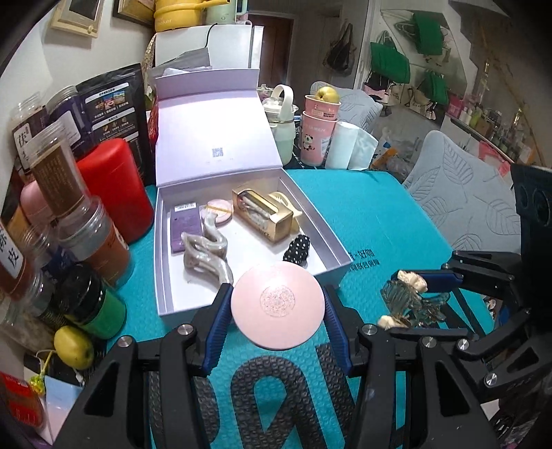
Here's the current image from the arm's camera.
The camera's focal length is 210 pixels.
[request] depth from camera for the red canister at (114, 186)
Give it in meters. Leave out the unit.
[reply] 0.223
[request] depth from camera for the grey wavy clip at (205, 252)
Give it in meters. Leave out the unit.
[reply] 0.251
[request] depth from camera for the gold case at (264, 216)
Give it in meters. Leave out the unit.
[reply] 0.306
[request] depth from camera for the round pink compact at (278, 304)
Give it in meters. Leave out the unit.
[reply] 0.103
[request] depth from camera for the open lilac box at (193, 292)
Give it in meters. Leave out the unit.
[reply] 0.247
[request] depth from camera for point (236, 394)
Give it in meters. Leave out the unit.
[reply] 0.171
